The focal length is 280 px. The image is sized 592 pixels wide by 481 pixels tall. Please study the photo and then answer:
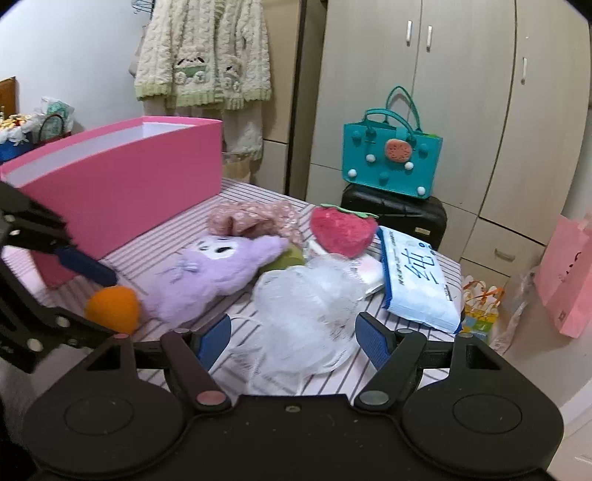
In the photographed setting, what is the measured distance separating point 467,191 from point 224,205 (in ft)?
2.93

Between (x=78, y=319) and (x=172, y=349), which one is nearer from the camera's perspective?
(x=172, y=349)

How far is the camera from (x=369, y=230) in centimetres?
23.7

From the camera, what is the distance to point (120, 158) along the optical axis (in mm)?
219

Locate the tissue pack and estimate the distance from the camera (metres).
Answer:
(418, 281), 0.222 metres

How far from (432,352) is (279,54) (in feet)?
4.09

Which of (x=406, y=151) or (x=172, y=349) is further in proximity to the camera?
(x=406, y=151)

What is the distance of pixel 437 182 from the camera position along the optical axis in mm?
849

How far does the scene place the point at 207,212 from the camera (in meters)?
0.34

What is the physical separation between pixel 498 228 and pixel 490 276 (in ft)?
0.68

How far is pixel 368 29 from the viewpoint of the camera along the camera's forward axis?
0.68 m

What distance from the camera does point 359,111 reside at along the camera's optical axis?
856 millimetres

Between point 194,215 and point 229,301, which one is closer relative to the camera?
point 229,301

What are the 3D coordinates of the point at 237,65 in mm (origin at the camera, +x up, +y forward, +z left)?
(742, 880, 214)

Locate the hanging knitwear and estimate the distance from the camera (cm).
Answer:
(203, 51), 73.5 cm

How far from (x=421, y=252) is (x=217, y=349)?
21.9 cm

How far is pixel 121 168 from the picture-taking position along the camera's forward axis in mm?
224

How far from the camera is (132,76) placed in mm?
1036

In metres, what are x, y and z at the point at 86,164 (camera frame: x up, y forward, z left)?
(0.081, 0.186, 0.185)
